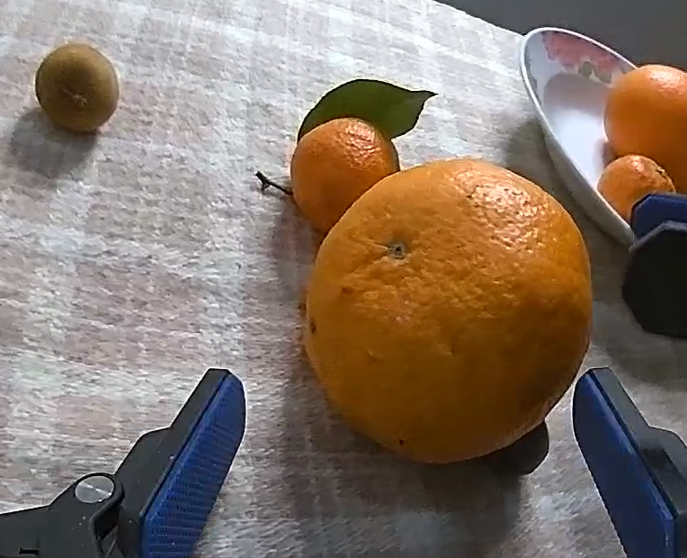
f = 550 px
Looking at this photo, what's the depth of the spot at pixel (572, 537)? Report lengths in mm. about 150mm
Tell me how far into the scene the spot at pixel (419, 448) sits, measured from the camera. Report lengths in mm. about 115mm
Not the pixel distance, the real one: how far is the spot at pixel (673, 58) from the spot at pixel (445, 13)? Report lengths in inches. about 23.8in
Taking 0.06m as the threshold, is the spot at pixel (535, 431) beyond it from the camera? yes
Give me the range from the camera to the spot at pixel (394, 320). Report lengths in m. about 0.109m
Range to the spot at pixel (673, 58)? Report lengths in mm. about 681mm
